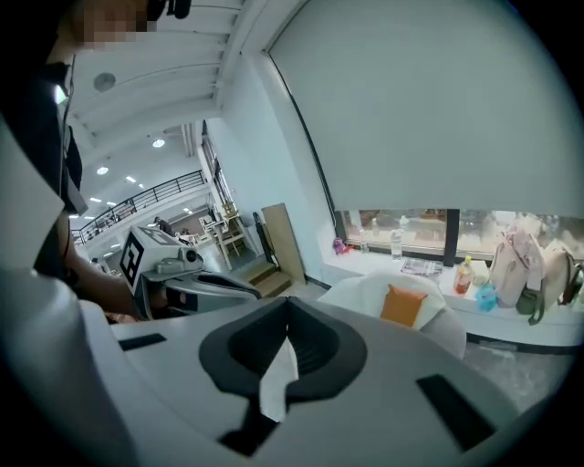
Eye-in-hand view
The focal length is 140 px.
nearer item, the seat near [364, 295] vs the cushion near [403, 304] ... the cushion
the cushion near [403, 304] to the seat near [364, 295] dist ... 26 centimeters
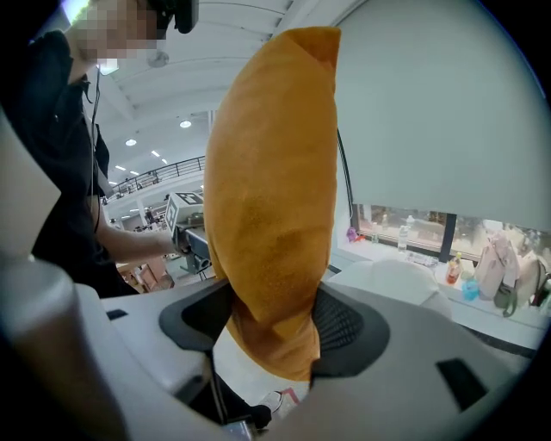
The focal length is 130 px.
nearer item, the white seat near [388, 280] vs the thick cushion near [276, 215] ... the thick cushion
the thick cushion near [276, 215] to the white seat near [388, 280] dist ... 102 centimeters
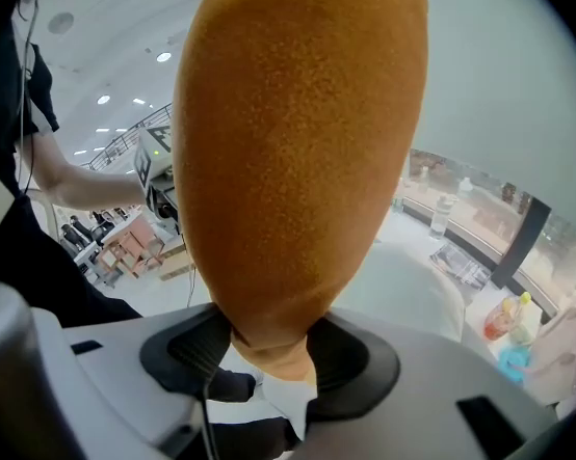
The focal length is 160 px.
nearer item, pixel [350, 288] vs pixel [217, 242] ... pixel [217, 242]
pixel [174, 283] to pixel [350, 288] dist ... 178 centimeters
